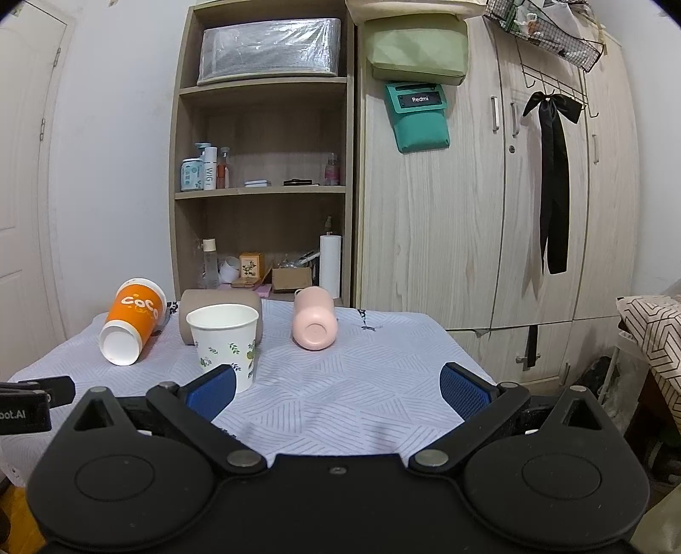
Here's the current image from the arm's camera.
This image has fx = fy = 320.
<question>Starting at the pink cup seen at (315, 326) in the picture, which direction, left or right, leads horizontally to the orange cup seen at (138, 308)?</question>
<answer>left</answer>
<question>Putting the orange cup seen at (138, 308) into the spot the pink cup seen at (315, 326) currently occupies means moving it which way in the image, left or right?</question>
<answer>right</answer>
